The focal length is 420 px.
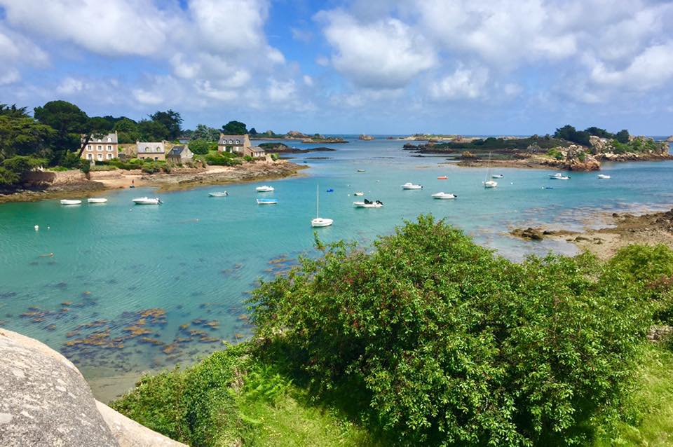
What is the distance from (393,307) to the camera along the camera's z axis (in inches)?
538

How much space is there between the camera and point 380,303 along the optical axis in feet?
45.2

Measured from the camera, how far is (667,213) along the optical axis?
51.0 meters

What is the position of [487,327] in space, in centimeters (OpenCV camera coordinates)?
(469, 323, 1308)

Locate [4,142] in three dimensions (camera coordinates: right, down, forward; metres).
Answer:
(-54.16, -13.21, 68.75)

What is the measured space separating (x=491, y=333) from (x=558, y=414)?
2.81 m

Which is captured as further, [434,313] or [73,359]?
[73,359]

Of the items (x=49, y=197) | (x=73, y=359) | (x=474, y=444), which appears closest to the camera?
(x=474, y=444)

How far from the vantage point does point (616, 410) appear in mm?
11195

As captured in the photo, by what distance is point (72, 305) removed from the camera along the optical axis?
28109 millimetres

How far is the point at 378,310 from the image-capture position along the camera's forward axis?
1384cm

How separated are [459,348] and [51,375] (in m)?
9.66

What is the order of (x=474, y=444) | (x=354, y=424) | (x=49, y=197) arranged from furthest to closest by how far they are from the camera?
(x=49, y=197) > (x=354, y=424) > (x=474, y=444)

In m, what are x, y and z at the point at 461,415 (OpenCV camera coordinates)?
(3.43, 5.25, 11.54)

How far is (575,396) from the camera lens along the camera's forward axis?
11.6 m

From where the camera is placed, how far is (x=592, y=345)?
11.3 metres

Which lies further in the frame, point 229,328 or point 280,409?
point 229,328

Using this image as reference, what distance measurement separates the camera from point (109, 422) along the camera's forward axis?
8.78m

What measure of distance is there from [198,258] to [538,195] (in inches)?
2460

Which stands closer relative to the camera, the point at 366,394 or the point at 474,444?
the point at 474,444

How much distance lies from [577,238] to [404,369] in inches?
1533

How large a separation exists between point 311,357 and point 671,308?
15.6 m

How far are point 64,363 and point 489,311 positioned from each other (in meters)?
11.9
